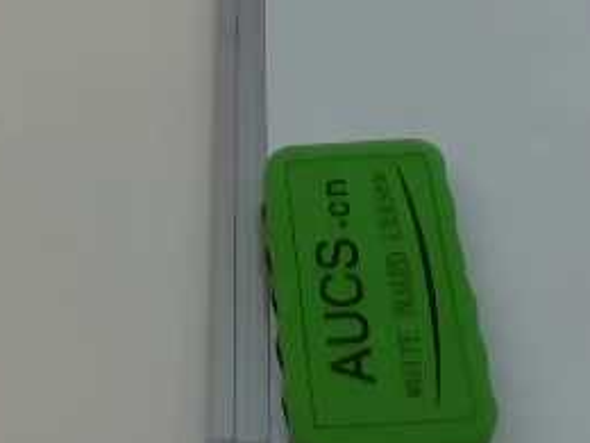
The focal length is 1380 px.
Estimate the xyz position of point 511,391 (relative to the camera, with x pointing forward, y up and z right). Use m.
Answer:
(0.398, -0.049, 0.062)

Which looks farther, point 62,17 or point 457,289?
point 62,17

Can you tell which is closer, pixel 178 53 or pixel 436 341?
pixel 436 341

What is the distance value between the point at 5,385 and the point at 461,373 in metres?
0.130

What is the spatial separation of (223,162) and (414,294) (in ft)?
0.288

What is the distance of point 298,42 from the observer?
475 mm

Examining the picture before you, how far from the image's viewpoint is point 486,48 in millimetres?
476

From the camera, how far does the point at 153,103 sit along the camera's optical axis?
1.500 ft

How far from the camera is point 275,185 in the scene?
0.412m

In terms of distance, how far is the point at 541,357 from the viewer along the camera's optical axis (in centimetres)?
40.5

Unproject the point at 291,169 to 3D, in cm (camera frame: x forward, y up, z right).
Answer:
(41.7, 1.6, -0.1)

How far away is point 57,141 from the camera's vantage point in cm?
44.7

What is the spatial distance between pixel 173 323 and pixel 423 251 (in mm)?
77

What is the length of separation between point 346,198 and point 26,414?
0.111 meters

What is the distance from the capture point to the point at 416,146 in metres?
0.423

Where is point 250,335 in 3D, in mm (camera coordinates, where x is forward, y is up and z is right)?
(404, -33, -13)

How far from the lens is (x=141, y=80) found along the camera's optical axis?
1.519 ft

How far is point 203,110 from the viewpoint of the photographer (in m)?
0.456

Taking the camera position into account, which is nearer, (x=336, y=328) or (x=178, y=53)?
(x=336, y=328)

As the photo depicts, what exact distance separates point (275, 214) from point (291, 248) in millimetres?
13

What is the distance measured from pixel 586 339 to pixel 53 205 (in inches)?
6.63
